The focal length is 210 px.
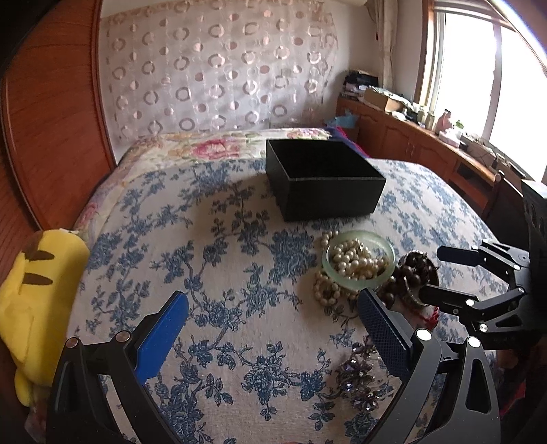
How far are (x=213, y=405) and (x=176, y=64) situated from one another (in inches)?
86.46

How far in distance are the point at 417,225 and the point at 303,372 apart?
0.827 ft

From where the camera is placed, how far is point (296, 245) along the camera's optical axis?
21.9 centimetres

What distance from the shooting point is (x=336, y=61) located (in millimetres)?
1586

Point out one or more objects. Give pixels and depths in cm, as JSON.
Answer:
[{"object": "bedspread", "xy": [239, 260], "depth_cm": 20.2}]

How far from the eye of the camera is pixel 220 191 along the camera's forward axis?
28.6cm

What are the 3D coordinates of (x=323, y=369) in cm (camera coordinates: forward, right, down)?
(13.0, 3.7, 10.2)

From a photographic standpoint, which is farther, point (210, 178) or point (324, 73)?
point (324, 73)

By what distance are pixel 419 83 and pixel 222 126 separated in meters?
2.00

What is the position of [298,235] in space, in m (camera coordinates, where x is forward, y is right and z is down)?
(0.230, 0.027, 0.003)

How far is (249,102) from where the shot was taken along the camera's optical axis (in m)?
1.77

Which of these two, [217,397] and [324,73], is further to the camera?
[324,73]

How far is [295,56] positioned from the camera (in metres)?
1.50

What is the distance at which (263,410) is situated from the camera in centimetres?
10.6

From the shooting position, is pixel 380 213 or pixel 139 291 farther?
pixel 380 213

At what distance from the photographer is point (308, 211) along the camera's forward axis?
0.24 meters

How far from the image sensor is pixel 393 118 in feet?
4.27

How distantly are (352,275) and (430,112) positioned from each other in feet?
6.30
